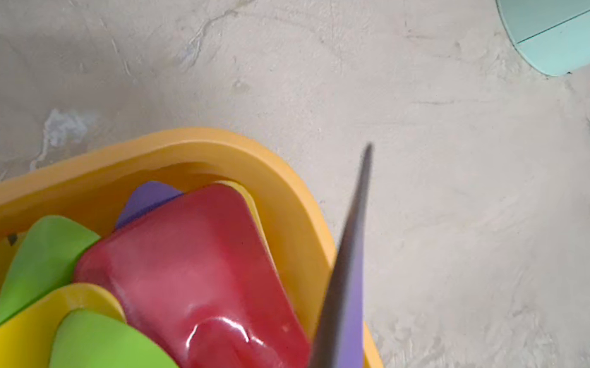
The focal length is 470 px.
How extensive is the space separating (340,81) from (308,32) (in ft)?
0.11

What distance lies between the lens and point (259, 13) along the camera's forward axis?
25.8cm

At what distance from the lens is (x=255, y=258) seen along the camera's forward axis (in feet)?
0.59

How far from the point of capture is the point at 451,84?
0.32 meters

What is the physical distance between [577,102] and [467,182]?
0.530 feet

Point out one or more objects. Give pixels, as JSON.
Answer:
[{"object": "purple shovel", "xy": [344, 292]}]

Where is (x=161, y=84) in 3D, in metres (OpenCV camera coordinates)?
(-0.064, -0.045, 0.224)

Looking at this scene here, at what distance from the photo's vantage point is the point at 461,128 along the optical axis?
321 millimetres

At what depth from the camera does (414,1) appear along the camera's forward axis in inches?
12.61

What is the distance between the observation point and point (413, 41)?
0.31 m

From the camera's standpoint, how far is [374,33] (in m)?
0.30

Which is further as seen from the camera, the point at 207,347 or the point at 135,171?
the point at 207,347

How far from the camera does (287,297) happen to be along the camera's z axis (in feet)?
0.62

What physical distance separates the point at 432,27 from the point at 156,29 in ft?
0.64

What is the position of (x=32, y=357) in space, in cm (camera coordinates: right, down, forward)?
(-7.8, 4.8, 14.6)

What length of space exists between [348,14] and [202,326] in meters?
0.20

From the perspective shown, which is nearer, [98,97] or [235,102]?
[98,97]

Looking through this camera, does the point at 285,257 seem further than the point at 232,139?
Yes
